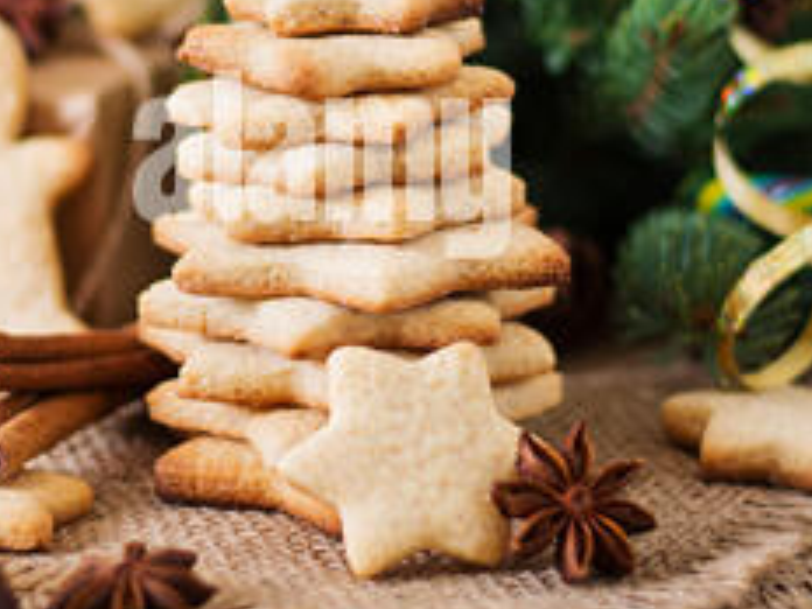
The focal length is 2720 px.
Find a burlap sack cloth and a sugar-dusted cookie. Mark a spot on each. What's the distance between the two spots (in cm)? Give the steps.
Burlap sack cloth: pixel (509, 607), depth ≈ 52.7 cm
Sugar-dusted cookie: pixel (362, 264), depth ≈ 55.6 cm
Gap in the image plane ≈ 7.2 cm
Depth gap = 55.6 − 52.7 = 2.9 cm
Distance = √(gap in the image plane² + depth gap²) = √(7.2² + 2.9²) = 7.8 cm
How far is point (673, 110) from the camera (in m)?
0.657
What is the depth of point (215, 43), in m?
0.577
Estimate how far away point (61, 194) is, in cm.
66.8
